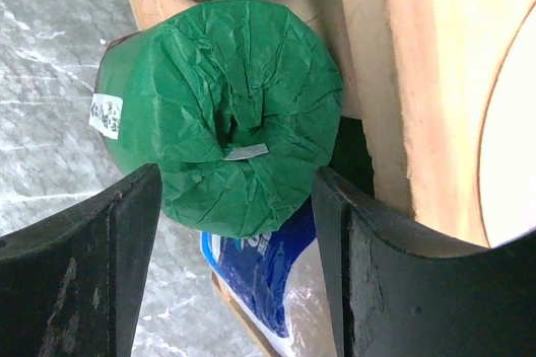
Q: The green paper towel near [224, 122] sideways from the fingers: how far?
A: That's 9 mm to the left.
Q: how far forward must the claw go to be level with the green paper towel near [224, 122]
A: Around 28 mm to go.
